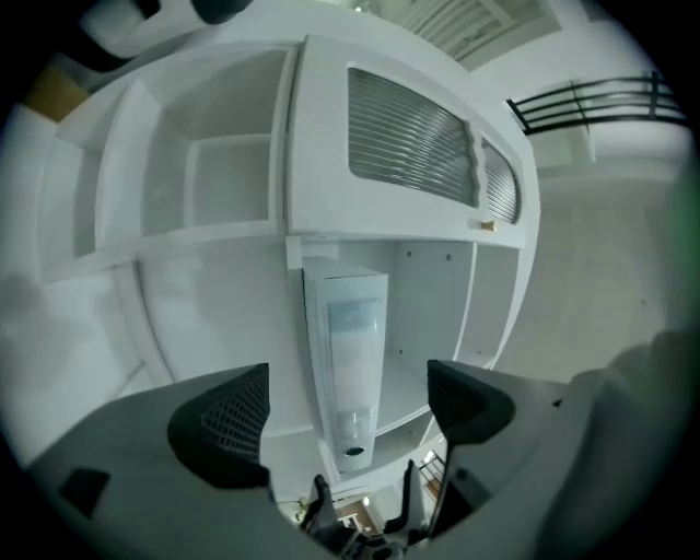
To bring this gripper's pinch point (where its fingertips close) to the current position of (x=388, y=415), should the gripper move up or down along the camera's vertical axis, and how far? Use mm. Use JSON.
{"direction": "down", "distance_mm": 258}

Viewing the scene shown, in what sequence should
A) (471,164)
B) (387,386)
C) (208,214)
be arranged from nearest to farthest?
(471,164), (208,214), (387,386)

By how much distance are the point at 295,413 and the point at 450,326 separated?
0.592 meters

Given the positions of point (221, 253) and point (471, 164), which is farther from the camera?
point (221, 253)

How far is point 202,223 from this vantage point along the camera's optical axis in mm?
298

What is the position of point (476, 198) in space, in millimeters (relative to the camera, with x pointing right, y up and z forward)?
(228, 150, 234)

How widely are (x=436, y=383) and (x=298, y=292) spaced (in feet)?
0.479

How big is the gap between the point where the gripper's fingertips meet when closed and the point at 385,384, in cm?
40.2

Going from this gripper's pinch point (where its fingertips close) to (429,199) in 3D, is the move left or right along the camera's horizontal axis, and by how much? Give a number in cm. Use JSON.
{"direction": "right", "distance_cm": 9.9}

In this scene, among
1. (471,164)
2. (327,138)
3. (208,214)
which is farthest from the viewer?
(208,214)

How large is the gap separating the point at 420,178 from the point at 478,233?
6.35 inches

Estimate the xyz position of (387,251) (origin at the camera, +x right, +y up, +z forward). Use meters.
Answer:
(0.116, 0.093, 0.481)

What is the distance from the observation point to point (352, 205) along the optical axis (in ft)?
0.526

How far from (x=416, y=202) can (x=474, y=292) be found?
0.555 m

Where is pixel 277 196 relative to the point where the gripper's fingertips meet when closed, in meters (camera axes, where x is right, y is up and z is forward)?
(-0.079, 0.139, 0.036)

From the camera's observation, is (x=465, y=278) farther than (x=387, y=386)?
No

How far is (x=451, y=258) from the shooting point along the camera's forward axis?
1.049ft

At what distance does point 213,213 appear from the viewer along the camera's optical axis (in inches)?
11.92

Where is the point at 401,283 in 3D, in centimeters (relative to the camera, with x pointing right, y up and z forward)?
(16.2, -0.5, 49.0)

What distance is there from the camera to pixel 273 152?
13.4 cm

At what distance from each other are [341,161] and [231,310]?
407 millimetres

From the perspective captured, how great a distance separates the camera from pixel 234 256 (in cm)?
34.2

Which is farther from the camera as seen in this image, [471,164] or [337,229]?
[471,164]

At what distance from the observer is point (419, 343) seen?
16.92 inches

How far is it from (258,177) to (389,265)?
424mm

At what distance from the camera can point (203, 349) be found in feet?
1.136

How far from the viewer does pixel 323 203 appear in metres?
0.150
